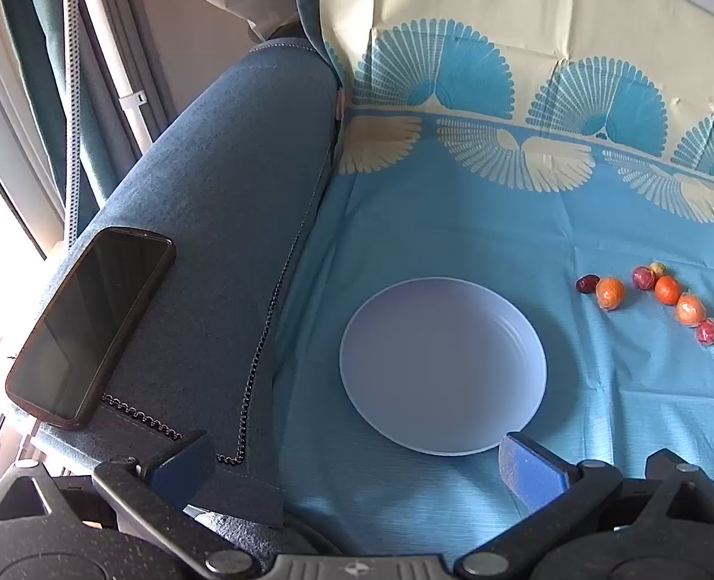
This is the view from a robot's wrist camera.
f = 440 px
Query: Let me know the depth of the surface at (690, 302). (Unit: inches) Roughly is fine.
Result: It's roughly 16in from the lens.
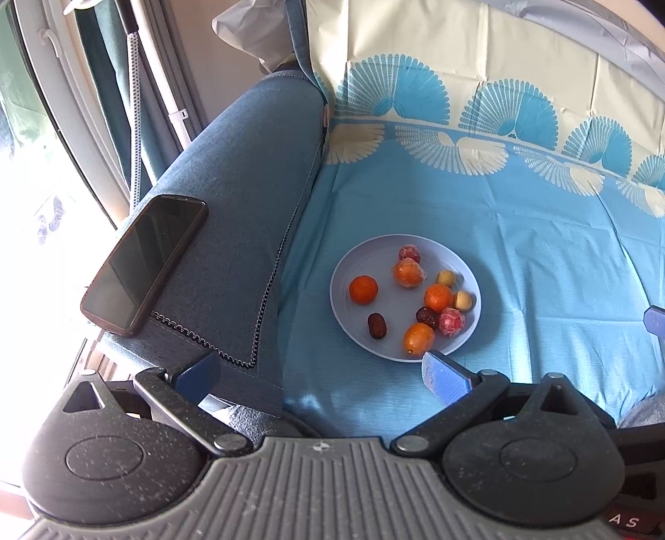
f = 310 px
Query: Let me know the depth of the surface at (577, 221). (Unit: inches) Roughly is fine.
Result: It's roughly 18in from the lens.
